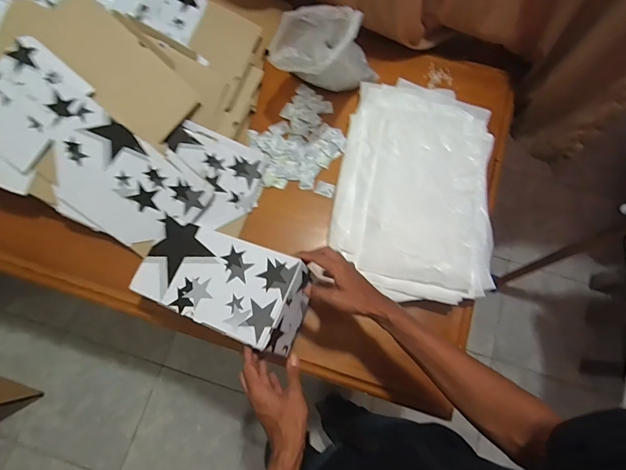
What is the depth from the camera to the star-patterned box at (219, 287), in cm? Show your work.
Opposite edges: (149, 250), (304, 317)
Physical size across the view ≈ 28.4 cm
Size in the image = √((304 − 149)² + (317 − 250)²) = 169 px
Focal length ≈ 370 px
Distance = focal length × physical size / size in the image = 370 × 28.4 / 169 = 62.2 cm
